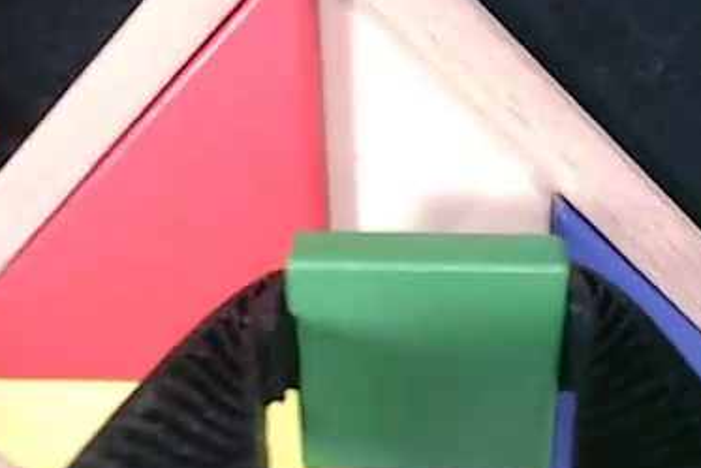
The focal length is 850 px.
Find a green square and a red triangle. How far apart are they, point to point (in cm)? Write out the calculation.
Green square: at (423, 354), depth ≈ 11.9 cm
Red triangle: at (179, 234), depth ≈ 13.2 cm
Gap across the image ≈ 4.1 cm
Depth gap = 13.2 − 11.9 = 1.3 cm
Total distance = √(gap across the image² + depth gap²) = √(4.1² + 1.3²) = 4.3 cm
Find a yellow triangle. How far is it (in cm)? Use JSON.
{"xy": [17, 423], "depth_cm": 14.7}
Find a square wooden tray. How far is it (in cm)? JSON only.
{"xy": [478, 47], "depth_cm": 12.8}
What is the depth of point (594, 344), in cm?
11.0
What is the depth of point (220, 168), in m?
0.129
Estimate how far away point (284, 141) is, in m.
0.128
